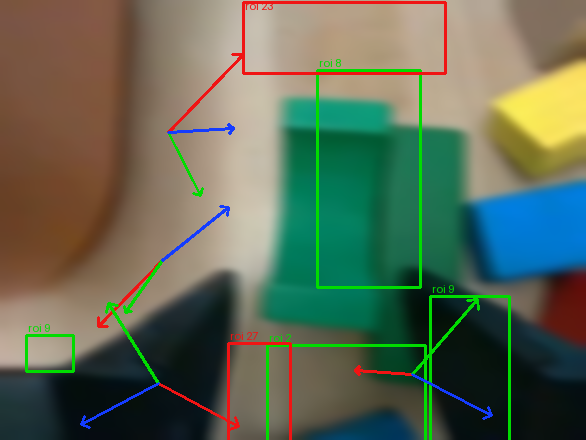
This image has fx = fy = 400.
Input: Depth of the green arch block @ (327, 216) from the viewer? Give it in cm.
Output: ~11.5 cm
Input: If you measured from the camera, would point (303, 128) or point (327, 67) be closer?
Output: point (303, 128)
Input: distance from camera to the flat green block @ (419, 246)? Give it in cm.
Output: ~11.3 cm
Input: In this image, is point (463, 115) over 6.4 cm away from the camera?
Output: yes
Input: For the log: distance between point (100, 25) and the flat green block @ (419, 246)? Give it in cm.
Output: ~11.4 cm
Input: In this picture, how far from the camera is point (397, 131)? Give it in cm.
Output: ~12.0 cm
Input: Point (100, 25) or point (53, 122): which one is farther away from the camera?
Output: point (100, 25)
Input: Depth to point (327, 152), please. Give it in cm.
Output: ~11.3 cm
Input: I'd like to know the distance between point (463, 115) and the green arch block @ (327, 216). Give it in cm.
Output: ~6.2 cm
